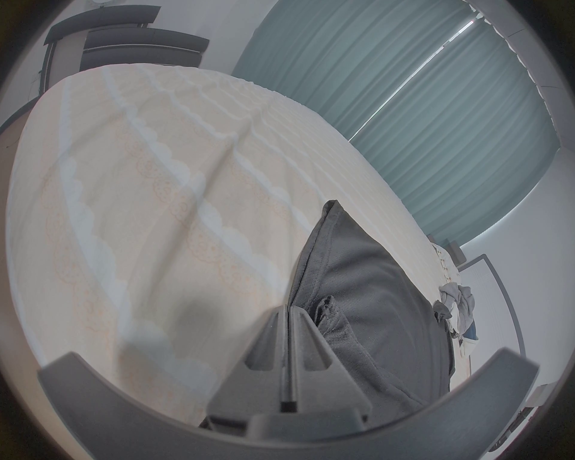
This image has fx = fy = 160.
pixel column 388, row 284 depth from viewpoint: 0.190 metres
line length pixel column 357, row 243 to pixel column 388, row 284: 0.079 metres
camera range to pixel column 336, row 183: 0.280 metres
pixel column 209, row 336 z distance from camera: 0.067 metres
